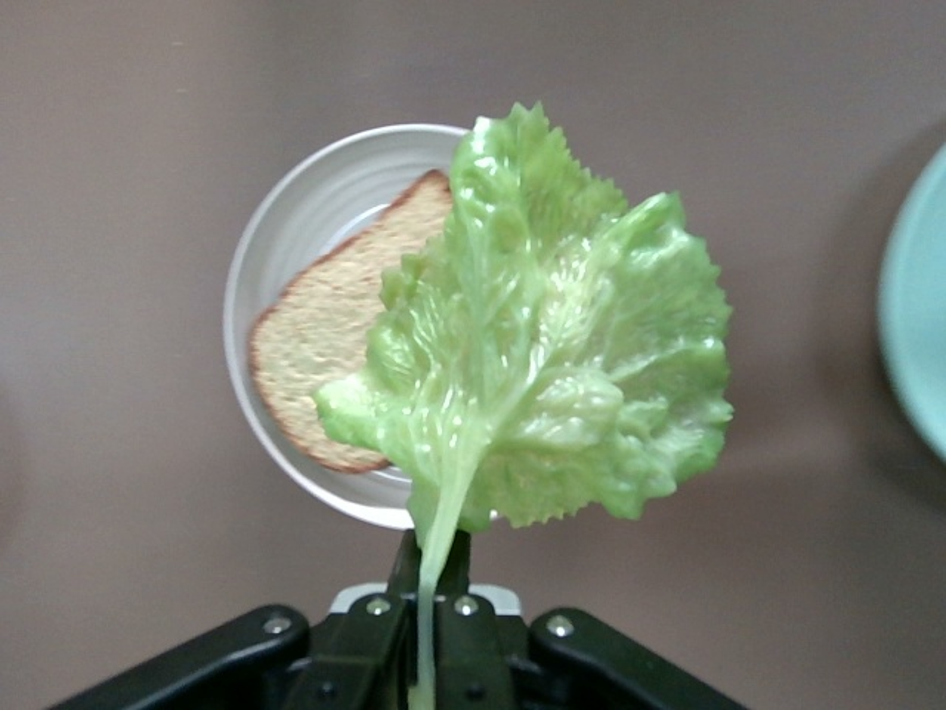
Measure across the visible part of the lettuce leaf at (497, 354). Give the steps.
Real size ~ 10.4 cm
Endpoints: (353, 443), (692, 236)
Size in pixels = sqrt((692 - 353)**2 + (443 - 236)**2) = 397 px
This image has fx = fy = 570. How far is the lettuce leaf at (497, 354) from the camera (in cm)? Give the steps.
Distance = focal length * real size / size in pixels = 570 * 10.4 / 397 = 14.9 cm
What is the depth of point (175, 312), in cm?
33.5
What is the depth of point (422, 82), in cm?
29.3
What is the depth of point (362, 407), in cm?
15.2
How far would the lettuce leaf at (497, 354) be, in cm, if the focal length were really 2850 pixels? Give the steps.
Distance = focal length * real size / size in pixels = 2850 * 10.4 / 397 = 74.7 cm
